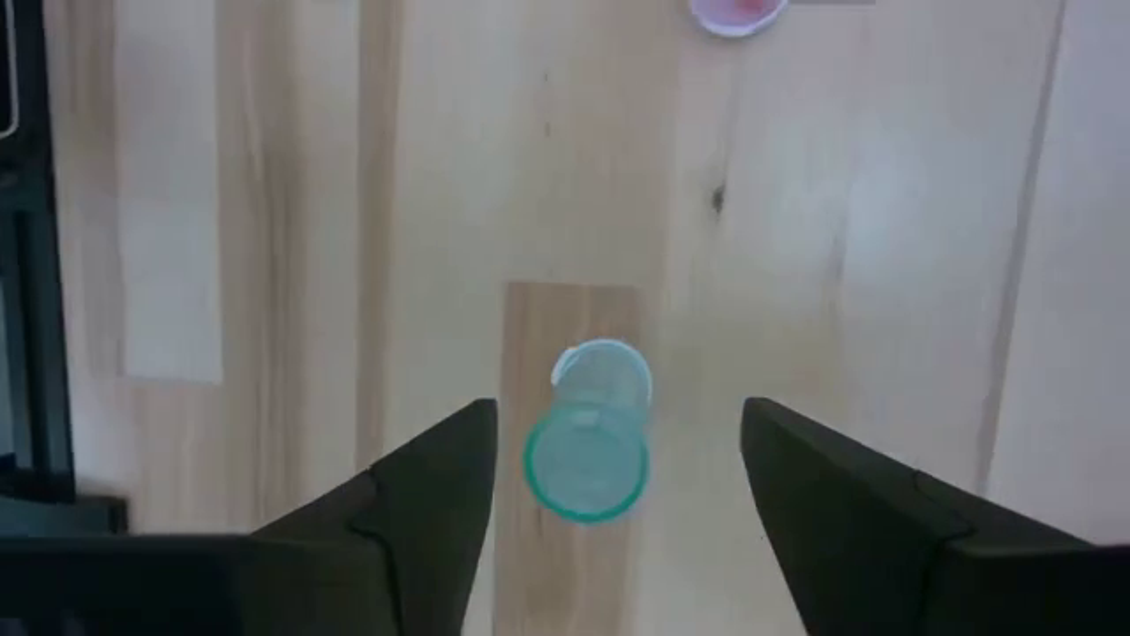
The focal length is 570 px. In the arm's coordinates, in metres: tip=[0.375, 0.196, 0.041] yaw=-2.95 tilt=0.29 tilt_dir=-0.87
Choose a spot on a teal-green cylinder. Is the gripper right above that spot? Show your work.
Teal-green cylinder: pixel (592, 435)
Where the gripper would land: (622, 417)
Offset right in the image ≈ -0.005 m
Offset up in the image ≈ -0.001 m
Image right, in the arm's axes = (cos(yaw), sin(yaw)) = (cos(-2.95), sin(-2.95)) = (-0.982, -0.190)
Image up, in the arm's axes = (-sin(yaw), cos(yaw)) = (0.190, -0.982)
Move = offset right × image right + offset up × image up = -0.005 × (-0.982, -0.190) + (-0.001) × (0.190, -0.982) = (0.005, 0.002) m
Goal = tip + move = (0.375, 0.196) + (0.005, 0.002) = (0.380, 0.198) m
Distance to move = √(0.005² + 0.002²) = 0.005 m
Lined up (within 0.02 m)? 0.005 < 0.02, so yes
